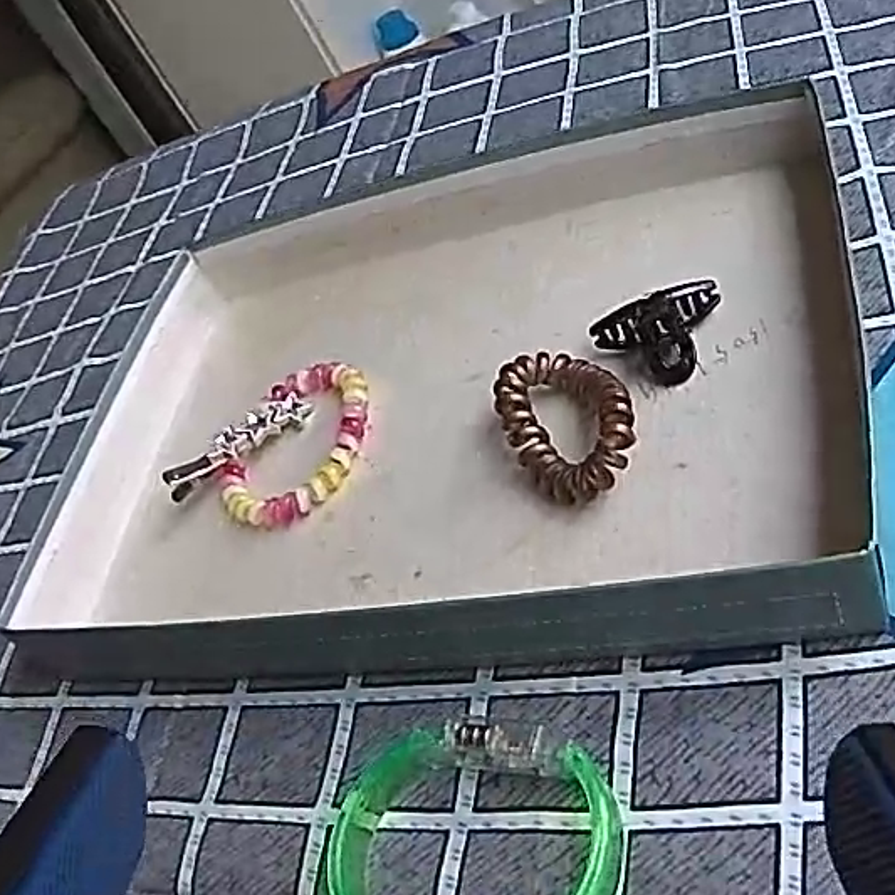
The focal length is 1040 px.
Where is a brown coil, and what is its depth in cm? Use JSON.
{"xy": [531, 373], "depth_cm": 32.8}
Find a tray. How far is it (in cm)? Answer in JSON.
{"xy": [737, 524], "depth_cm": 27.8}
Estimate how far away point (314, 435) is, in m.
0.378
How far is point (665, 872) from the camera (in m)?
0.227
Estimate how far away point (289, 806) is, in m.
0.281
